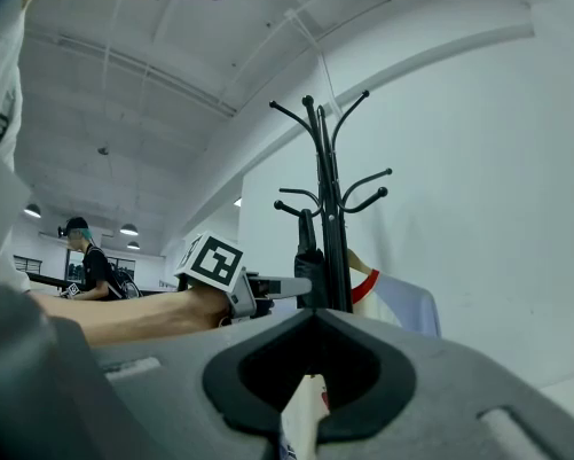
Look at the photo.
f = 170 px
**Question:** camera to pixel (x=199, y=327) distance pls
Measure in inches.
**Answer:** 8.2 in from the camera.

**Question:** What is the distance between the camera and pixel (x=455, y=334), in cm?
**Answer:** 34.0 cm from the camera.

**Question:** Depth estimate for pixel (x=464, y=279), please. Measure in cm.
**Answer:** Roughly 35.4 cm.

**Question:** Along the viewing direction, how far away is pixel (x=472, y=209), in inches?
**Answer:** I'd say 14.2 in.

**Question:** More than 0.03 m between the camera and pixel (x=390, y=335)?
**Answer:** yes

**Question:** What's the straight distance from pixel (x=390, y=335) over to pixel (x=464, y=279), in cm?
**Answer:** Just about 56.9 cm.

